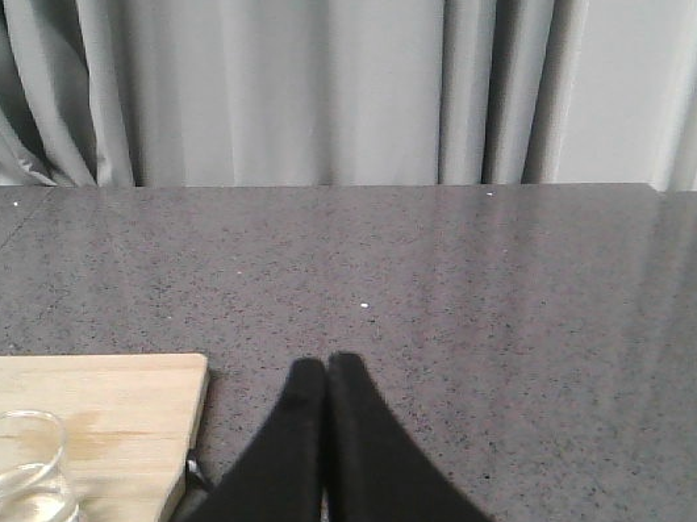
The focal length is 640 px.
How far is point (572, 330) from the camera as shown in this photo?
0.499m

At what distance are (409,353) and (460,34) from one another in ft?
1.171

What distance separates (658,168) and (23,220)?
683 millimetres

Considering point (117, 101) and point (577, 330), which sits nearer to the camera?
point (577, 330)

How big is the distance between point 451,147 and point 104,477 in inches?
19.98

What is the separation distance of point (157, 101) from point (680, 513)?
0.609 meters

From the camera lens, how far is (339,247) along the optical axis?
60.4cm

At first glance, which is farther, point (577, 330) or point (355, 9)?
point (355, 9)

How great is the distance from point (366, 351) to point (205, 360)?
11.5cm

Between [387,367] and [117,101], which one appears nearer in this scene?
[387,367]

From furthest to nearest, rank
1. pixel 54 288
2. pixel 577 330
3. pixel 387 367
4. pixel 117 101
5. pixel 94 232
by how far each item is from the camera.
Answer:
pixel 117 101 > pixel 94 232 > pixel 54 288 > pixel 577 330 > pixel 387 367

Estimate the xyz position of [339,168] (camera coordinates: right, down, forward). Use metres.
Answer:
(-0.010, -0.106, 0.736)

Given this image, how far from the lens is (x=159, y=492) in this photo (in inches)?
13.30

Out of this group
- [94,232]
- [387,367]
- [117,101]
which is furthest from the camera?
[117,101]

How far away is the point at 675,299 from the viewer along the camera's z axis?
0.539 metres

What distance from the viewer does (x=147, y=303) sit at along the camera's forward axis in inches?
20.46

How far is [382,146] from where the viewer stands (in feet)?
2.348

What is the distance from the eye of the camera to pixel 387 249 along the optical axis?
60.5cm

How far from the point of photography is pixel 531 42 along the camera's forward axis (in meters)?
0.662

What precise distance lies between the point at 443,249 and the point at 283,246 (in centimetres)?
15.1

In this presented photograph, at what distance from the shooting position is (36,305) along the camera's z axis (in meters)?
0.513

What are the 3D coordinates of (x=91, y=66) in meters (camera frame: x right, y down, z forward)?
(-0.262, -0.198, 0.645)

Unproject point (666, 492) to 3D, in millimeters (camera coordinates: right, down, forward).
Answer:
(175, 127, 369)
